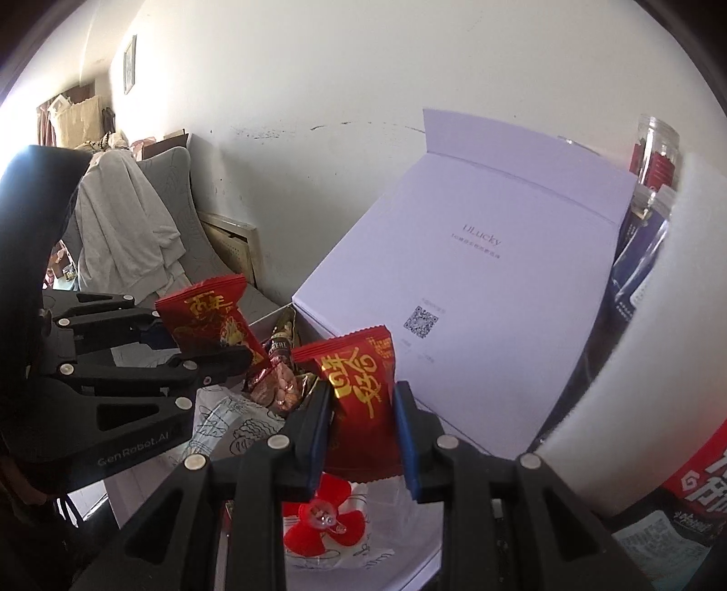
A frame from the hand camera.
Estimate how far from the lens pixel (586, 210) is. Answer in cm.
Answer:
17.7 centimeters.
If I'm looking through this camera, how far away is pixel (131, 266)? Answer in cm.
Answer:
52.3 centimeters.
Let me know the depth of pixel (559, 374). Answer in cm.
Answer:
14.5 centimeters.
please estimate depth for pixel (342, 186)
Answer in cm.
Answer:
47.5 centimeters.
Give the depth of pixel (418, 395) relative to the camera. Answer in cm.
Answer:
17.7 centimeters.
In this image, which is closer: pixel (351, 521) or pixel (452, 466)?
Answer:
Pixel (452, 466).
